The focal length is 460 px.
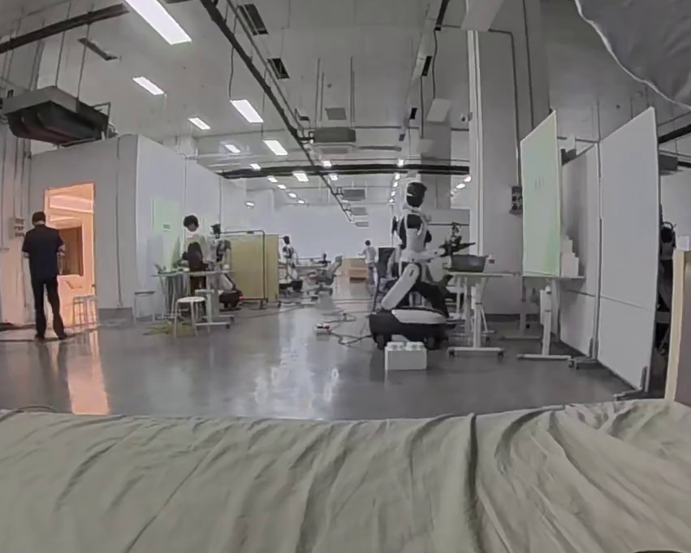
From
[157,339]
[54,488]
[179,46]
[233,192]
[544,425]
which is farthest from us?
[233,192]

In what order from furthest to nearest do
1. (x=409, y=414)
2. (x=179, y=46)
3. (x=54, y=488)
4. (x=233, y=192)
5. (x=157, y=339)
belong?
(x=233, y=192)
(x=179, y=46)
(x=157, y=339)
(x=409, y=414)
(x=54, y=488)

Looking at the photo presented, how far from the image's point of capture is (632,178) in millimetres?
2578

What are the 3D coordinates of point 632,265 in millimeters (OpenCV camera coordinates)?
(1831, -127, 2586)

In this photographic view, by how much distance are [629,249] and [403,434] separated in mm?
2551

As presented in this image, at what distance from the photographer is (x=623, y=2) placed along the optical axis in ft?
2.95

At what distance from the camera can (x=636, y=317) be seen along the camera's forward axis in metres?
2.51

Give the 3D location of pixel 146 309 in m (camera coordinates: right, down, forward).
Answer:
(-3.074, 0.438, 6.724)

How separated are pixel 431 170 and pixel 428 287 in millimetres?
3684

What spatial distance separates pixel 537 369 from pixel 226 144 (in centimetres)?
671.3

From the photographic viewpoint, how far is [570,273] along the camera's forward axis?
3480mm

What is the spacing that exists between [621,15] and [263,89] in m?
6.77

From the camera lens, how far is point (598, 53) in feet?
21.40

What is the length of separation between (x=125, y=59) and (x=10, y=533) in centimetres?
818.6

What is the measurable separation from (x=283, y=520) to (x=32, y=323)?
7852mm

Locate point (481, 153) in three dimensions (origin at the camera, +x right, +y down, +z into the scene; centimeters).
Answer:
(177.7, -168.3, 586.9)

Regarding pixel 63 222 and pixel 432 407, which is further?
pixel 63 222

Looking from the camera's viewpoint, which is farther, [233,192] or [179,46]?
[233,192]

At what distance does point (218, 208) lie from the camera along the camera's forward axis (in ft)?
25.71

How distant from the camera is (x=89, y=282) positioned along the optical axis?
697.7 centimetres

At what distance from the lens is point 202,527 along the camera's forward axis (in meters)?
0.53

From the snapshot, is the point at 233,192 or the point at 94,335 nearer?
the point at 94,335

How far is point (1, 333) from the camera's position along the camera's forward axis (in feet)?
19.20
